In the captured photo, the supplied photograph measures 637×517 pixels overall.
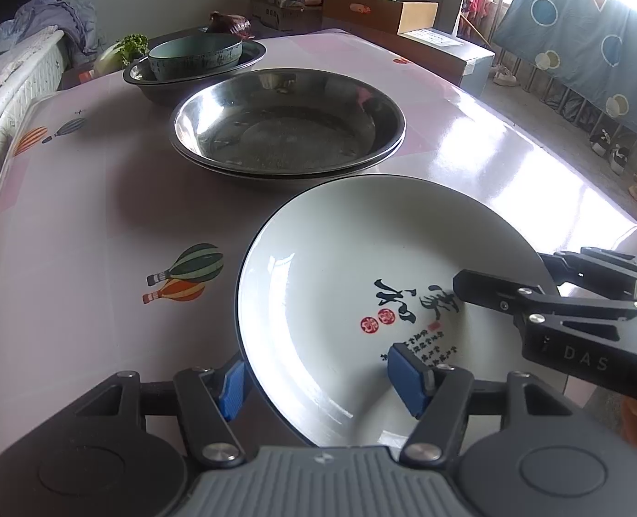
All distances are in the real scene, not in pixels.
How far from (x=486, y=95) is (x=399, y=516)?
2.181 meters

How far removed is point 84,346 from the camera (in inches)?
6.29

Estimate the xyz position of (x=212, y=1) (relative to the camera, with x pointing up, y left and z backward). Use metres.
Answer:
(1.389, 0.569, -1.394)

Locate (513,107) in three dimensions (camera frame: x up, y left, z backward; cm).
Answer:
(90.1, -114.1, -164.3)

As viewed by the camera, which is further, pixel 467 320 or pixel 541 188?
pixel 541 188

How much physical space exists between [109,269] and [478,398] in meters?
0.216

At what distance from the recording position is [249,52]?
0.352 metres

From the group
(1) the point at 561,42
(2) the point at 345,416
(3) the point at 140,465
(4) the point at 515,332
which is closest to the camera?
(3) the point at 140,465

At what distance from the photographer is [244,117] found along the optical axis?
0.993 feet

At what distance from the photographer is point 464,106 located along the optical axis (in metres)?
0.389

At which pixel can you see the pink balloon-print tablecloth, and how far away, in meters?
(88,215), 0.223 meters

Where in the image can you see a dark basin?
(144, 81)

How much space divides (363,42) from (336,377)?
59.2cm

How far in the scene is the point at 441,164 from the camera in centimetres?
29.4

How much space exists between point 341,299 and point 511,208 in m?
0.189

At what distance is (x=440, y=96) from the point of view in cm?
39.7

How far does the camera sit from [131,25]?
1261mm

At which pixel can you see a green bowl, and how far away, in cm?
(194, 57), 29.5 cm

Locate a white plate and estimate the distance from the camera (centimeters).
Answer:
[342, 280], 19.3 centimeters

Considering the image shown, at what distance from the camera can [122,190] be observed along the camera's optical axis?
24.2 centimetres

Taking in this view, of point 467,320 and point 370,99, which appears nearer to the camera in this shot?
point 467,320
